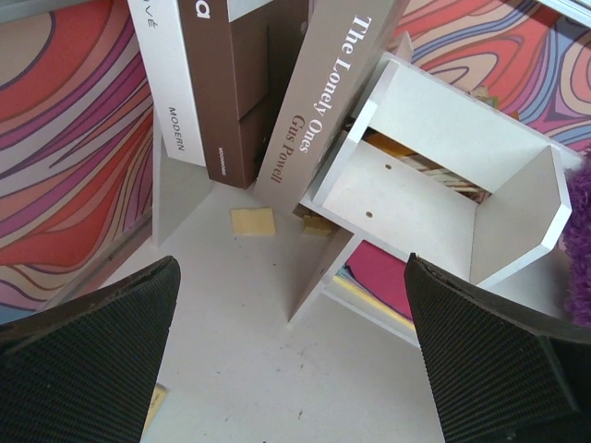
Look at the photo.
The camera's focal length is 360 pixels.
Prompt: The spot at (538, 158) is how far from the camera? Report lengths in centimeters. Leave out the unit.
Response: 37.9

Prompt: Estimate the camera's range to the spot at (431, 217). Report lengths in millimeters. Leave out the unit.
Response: 418

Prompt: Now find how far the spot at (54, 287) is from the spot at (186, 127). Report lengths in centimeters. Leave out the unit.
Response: 36.2

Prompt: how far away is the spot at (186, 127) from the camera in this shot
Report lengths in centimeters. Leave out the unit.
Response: 31.6

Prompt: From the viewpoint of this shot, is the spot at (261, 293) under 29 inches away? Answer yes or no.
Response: yes

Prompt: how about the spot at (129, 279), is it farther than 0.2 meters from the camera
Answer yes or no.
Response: no

